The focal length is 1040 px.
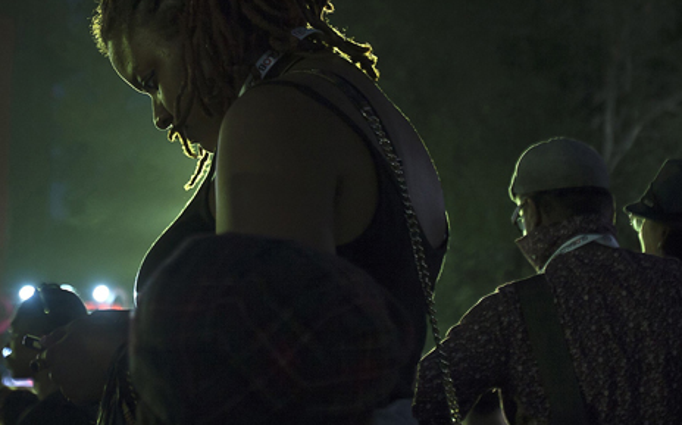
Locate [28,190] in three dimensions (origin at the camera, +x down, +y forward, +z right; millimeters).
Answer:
(-691, 32546, -9802)

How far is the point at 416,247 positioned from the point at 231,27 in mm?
490

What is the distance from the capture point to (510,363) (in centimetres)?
232

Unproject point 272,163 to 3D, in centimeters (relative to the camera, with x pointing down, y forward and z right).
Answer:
(-6, 139, -9)

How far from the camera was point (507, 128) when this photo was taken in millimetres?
19784

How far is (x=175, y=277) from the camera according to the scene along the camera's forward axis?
38.2 inches

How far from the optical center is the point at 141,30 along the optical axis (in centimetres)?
174

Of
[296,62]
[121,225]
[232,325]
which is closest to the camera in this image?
[232,325]

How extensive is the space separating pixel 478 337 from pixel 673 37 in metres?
18.0

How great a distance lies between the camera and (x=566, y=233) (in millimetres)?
2518

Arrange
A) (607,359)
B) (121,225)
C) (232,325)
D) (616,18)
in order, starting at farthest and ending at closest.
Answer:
(121,225) > (616,18) > (607,359) > (232,325)

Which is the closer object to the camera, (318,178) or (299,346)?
(299,346)

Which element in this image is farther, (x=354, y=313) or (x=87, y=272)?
(x=87, y=272)

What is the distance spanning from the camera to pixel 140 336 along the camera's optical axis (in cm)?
99

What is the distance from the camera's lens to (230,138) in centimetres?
143

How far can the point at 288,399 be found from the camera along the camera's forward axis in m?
0.94

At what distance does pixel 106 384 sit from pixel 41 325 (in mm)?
2676

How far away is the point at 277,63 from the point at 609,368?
3.47 feet

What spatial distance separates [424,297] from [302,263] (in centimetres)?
61

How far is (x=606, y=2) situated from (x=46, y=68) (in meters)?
20.1

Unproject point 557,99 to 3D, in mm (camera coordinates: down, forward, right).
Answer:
(-2136, 19741, 4092)

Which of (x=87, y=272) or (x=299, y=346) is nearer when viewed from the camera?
(x=299, y=346)

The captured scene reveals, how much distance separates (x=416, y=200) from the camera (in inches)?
62.2
